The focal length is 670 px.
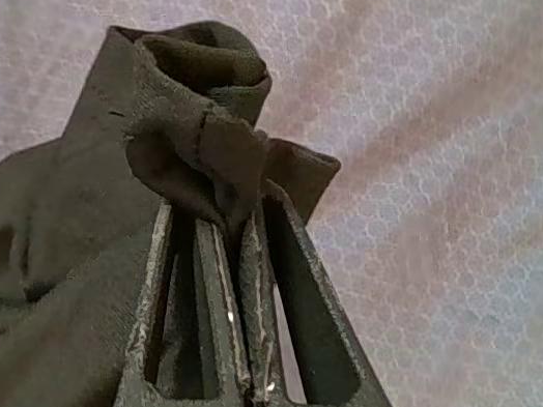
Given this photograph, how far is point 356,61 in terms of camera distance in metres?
0.28

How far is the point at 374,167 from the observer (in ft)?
0.90

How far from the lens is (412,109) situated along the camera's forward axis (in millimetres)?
279

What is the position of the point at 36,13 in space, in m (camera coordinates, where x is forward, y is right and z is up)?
(0.265, -0.098, 0.079)

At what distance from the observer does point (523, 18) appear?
0.950ft

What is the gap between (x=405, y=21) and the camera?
28.2cm

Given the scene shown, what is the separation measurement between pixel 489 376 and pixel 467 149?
3.49 inches

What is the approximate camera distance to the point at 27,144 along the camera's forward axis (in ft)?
0.85

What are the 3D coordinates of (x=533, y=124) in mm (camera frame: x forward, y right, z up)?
(287, 104, 32)

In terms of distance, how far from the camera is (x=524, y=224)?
28.2 cm

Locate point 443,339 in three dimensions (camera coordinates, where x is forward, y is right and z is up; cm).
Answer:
(27.1, 6.5, -5.2)

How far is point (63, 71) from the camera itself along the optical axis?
0.27 meters

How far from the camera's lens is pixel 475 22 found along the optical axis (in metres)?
0.29
